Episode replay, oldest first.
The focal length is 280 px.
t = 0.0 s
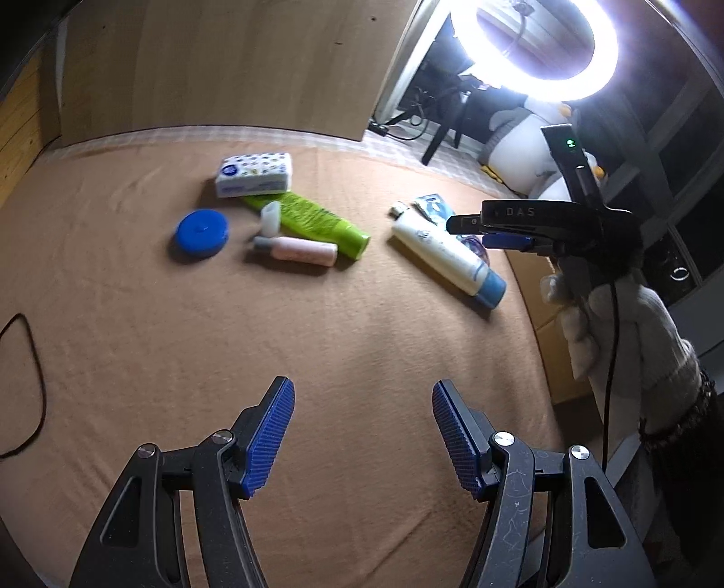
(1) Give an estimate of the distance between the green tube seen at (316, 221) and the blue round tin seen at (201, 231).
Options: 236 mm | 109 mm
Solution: 109 mm
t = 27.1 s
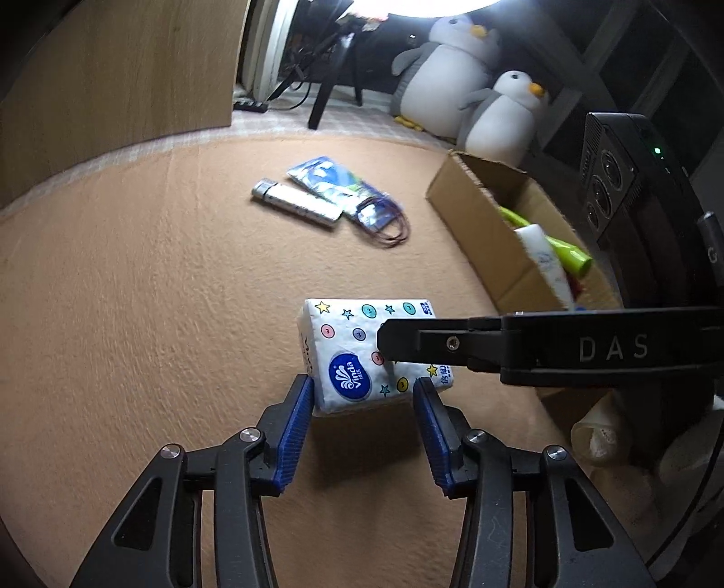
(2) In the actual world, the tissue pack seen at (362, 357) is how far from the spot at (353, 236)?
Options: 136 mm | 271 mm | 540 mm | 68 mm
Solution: 136 mm
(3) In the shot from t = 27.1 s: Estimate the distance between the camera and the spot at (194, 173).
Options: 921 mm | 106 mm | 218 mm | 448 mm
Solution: 218 mm
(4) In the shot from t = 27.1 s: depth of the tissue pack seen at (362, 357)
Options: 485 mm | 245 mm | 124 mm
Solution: 124 mm
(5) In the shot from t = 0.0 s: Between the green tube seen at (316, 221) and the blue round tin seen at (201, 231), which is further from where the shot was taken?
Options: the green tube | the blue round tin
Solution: the green tube
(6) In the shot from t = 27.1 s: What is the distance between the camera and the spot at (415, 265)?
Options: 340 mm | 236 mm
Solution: 236 mm
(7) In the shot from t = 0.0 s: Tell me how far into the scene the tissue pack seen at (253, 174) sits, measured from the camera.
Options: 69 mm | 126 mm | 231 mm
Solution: 231 mm
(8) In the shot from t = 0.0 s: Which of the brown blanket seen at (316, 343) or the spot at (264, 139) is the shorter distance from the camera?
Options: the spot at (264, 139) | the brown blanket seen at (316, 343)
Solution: the brown blanket seen at (316, 343)
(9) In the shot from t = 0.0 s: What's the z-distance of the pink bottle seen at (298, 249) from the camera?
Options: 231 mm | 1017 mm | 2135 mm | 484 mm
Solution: 231 mm
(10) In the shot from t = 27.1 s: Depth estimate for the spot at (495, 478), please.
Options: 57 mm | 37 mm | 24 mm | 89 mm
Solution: 57 mm
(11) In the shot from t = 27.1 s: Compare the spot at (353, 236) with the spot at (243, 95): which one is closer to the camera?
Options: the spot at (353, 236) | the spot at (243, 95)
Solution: the spot at (353, 236)
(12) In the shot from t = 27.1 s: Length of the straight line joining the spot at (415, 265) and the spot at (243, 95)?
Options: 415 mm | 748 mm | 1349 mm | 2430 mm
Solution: 415 mm
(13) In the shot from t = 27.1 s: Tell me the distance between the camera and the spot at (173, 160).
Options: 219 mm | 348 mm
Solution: 219 mm
